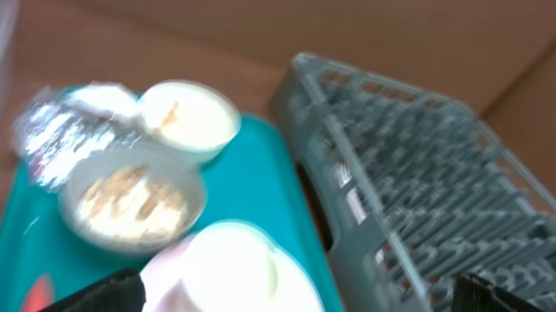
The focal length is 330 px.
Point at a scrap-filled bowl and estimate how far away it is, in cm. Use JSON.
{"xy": [133, 195], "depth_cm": 33.3}
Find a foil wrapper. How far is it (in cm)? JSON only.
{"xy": [60, 131], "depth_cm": 31.7}
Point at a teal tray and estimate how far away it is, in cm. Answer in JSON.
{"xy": [254, 193], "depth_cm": 42.7}
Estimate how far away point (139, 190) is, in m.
0.34
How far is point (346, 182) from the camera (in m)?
0.41
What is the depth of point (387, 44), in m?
0.74
